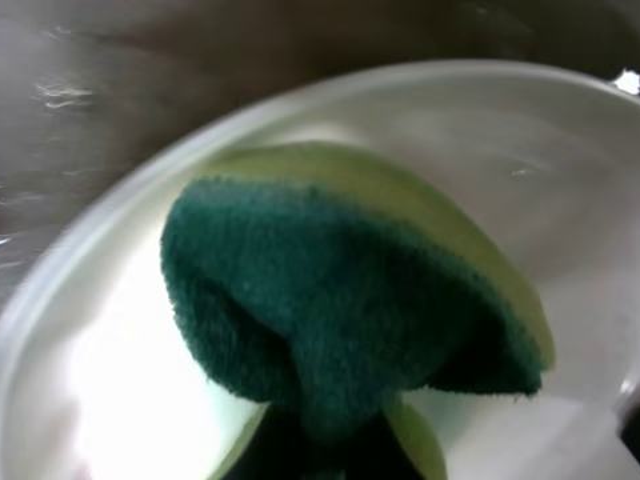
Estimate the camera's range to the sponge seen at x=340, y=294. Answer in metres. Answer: 0.083 metres.
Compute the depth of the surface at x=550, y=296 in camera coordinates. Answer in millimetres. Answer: 120 millimetres.
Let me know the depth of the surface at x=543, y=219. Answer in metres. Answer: 0.112 metres.
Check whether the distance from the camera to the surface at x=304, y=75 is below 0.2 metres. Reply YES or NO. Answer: YES.
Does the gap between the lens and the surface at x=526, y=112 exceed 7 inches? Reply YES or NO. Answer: NO.
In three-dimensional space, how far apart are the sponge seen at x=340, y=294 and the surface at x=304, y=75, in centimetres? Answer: 4.4 centimetres.
